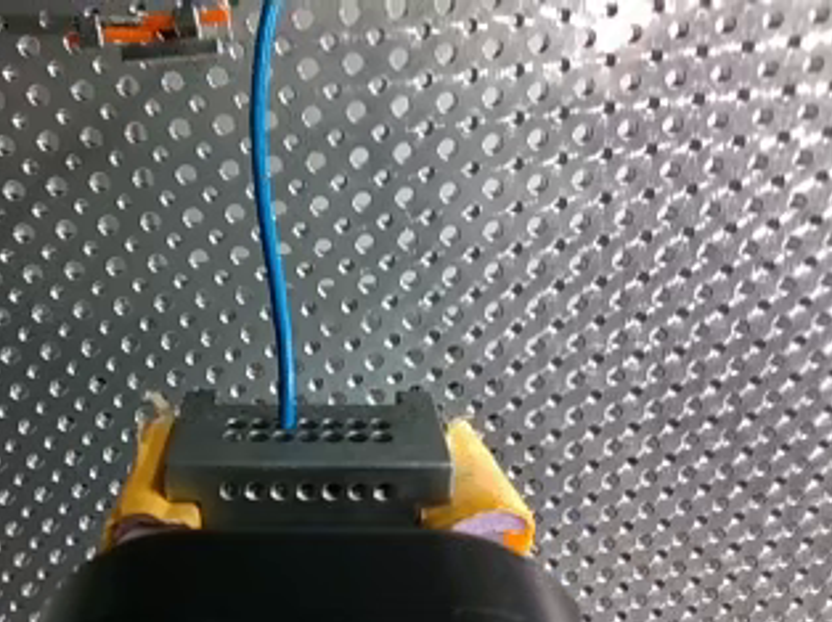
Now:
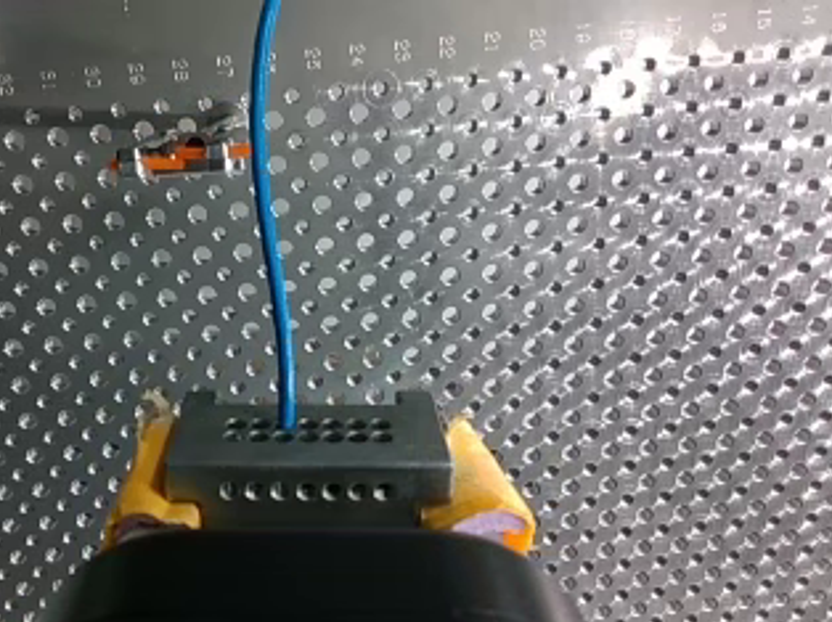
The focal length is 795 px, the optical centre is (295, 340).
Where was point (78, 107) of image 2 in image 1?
[48, 12]
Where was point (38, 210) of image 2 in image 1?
[11, 127]
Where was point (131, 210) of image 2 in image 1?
[110, 127]
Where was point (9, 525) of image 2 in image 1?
out of view
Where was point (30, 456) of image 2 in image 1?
[14, 391]
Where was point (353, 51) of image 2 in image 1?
out of view
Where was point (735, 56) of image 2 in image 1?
out of view
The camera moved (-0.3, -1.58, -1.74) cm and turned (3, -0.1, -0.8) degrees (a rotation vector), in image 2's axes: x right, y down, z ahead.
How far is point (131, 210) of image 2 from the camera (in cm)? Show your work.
Same point in image 1: (110, 127)
Lens distortion: small
Without the rotation = (110, 127) rotated by (-3, 0.1, 0.8) degrees = (116, 169)
Shift in y = 169 - 210 = -41 px
Pixels from centre = 169 - 340 = -171 px
Depth = (focal length * move down - pixels from centre * move ahead) / shift = (795 * (-1.58) - (-171) * (-1.74)) / (-41) = (-1256.1 - 297.54) / (-41) = -1553.64 / (-41) = 37.9 cm
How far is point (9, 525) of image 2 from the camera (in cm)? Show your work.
Same point in image 1: out of view, so can't triangulate
Depth ≈ 43.5 cm
